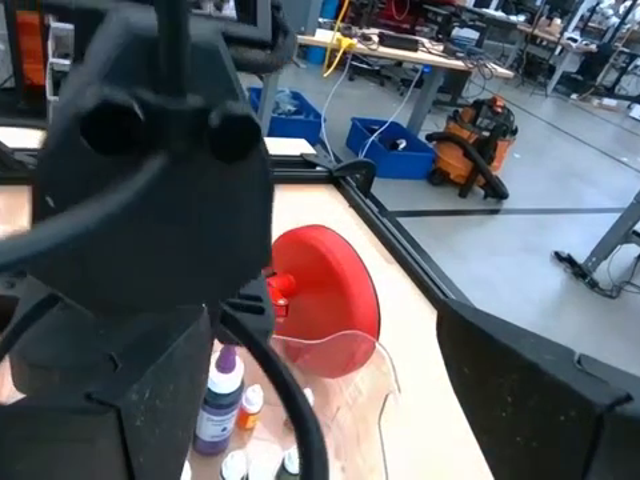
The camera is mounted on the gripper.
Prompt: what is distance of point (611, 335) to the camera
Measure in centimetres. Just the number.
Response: 229.4

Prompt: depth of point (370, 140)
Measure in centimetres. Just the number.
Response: 308.6

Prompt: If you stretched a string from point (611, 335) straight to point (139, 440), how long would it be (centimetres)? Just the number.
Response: 272.8

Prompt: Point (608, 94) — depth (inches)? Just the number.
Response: 246.4

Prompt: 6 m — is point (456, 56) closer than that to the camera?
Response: yes

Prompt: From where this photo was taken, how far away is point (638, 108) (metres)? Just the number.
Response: 6.163

